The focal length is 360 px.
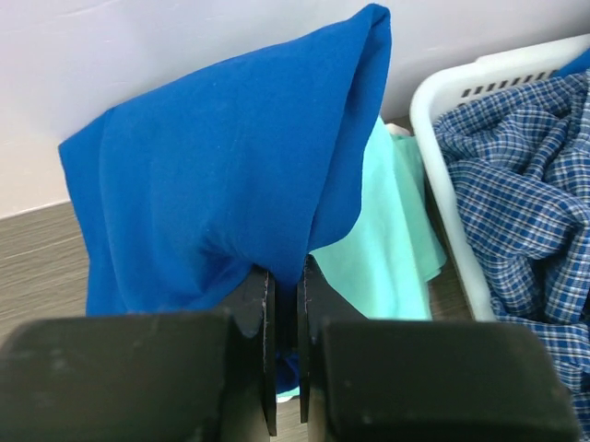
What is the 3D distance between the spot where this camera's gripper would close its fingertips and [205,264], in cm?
3.5

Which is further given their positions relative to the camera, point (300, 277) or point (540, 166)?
point (540, 166)

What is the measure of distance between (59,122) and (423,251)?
0.880 feet

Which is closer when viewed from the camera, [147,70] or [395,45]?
[147,70]

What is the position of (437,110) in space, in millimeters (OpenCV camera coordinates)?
(107, -84, 274)

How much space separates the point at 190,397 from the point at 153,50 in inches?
8.02

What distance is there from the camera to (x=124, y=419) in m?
0.029

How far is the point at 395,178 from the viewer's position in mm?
281

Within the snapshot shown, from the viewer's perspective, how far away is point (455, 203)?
23.8 cm

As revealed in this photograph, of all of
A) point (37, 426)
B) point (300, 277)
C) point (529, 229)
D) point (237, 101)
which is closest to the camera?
point (37, 426)

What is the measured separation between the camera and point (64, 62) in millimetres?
184

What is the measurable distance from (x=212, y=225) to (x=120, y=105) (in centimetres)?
13.1

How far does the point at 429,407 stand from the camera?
2.9cm

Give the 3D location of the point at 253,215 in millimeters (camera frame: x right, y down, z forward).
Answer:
(-15, -2, 125)

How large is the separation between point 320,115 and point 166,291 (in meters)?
0.115

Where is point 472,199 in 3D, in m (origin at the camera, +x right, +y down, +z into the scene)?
(0.113, -0.014, 0.230)

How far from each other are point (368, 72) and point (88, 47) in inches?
5.65

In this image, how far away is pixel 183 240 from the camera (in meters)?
0.156

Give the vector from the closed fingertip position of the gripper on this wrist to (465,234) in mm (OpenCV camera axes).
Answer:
(111, -9, 82)

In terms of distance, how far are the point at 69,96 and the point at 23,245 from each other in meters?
0.208

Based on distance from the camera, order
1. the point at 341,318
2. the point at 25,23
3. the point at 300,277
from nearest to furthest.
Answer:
the point at 341,318 < the point at 300,277 < the point at 25,23

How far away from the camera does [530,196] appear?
200 mm

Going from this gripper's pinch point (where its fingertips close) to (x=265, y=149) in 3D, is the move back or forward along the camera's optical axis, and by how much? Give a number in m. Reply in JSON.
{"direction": "back", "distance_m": 0.025}

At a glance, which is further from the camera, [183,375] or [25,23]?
[25,23]

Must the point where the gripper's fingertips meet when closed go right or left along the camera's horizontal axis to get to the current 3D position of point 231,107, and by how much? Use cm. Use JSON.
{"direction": "left", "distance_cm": 2.2}

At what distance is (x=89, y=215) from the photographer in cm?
25.2

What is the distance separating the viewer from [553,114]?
0.798ft
